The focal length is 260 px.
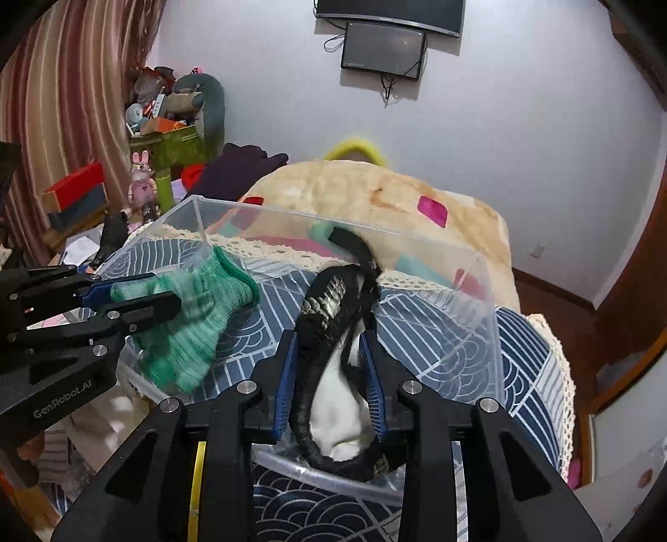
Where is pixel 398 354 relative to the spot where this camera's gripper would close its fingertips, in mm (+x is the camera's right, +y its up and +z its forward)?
(53, -22, 53)

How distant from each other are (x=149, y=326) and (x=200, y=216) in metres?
0.144

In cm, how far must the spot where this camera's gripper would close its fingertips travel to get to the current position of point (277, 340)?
7.2

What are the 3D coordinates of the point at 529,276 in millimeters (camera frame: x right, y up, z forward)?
(1390, 4, 1364)

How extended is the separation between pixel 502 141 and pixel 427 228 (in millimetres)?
1031

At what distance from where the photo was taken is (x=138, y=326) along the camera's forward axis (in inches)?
4.06

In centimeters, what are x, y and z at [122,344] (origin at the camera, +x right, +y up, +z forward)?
(-9.1, -3.0, 8.6)

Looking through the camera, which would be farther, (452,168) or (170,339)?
(452,168)

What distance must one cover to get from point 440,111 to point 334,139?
2.008 ft

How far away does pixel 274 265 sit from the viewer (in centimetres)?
25.4

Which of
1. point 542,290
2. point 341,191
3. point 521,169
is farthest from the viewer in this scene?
point 542,290

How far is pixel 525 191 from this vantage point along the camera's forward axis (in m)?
1.087

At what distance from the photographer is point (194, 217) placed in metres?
0.217

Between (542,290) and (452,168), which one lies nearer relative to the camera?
(452,168)

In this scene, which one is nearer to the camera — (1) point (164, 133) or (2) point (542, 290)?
(1) point (164, 133)

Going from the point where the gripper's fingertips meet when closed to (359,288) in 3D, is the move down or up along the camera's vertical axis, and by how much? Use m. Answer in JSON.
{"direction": "up", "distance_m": 0.030}

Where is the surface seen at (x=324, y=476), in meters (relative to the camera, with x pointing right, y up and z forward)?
(-0.001, -0.067, 0.067)

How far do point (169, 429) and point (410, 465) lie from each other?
0.065m

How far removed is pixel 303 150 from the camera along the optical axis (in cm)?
140.8

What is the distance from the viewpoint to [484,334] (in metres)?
0.124

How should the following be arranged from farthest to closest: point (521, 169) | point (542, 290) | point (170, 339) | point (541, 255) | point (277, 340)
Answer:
point (542, 290) → point (541, 255) → point (521, 169) → point (277, 340) → point (170, 339)

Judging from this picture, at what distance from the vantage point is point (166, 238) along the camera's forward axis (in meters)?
0.190

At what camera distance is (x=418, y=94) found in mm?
1009

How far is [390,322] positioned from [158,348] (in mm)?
172

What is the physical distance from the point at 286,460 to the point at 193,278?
12.6 cm

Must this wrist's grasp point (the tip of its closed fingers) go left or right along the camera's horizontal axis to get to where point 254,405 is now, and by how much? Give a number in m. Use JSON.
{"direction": "left", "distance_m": 0.023}

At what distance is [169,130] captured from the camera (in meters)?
1.092
